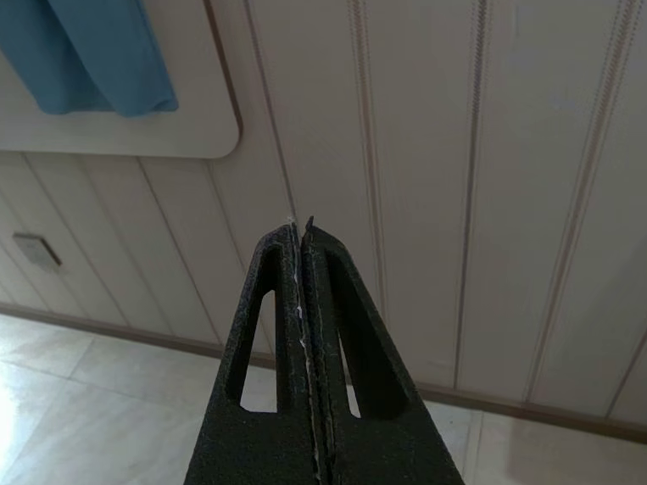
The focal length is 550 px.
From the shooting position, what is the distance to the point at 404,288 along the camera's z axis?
802mm

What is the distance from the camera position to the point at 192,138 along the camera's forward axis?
693 millimetres

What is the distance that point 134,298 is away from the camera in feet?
3.562

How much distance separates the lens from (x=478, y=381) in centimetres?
91.5

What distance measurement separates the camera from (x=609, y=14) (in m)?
0.494

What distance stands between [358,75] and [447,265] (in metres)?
0.287

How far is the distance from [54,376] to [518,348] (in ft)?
3.349

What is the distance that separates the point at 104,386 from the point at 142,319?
207mm

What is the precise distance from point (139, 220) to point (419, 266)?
0.452 m

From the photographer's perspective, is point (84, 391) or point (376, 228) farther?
point (84, 391)

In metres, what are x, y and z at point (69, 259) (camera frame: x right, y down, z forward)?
(-0.507, 0.034, 1.041)

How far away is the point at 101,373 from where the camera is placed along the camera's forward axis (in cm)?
122.0

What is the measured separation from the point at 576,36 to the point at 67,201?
30.33 inches

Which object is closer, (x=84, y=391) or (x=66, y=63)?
(x=66, y=63)

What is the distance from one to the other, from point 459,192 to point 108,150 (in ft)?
1.553

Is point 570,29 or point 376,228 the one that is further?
point 376,228

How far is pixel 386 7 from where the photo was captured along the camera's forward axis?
532 mm

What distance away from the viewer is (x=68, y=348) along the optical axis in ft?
4.200

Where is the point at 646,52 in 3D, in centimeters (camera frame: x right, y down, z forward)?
(26.9, -15.9, 50.7)

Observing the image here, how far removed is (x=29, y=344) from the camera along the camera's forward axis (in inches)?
51.36

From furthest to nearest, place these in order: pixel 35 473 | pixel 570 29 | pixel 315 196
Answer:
pixel 35 473, pixel 315 196, pixel 570 29

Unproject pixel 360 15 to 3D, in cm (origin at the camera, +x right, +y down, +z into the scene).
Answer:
(3.3, -21.8, 54.4)

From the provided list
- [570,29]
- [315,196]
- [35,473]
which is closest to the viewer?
[570,29]
